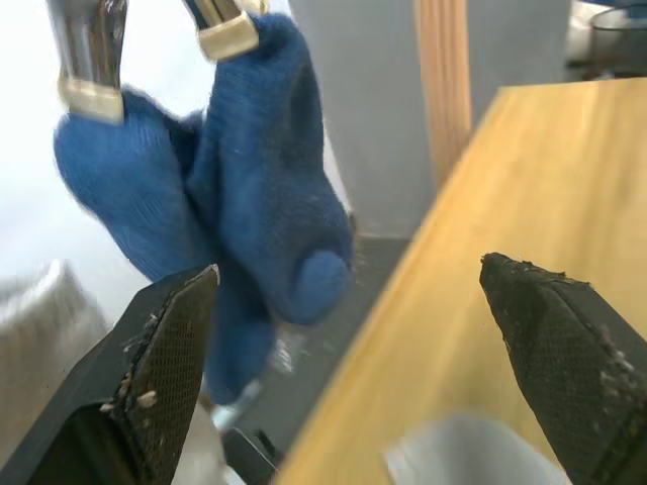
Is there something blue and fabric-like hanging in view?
Yes, there is.
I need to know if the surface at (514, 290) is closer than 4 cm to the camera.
no
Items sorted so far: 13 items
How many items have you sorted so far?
13 items
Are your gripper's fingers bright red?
No, the gripper fingers are black.
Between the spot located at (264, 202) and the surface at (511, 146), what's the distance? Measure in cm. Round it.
31
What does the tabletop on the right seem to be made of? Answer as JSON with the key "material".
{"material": "wood"}
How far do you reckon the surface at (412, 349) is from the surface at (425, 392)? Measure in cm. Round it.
3
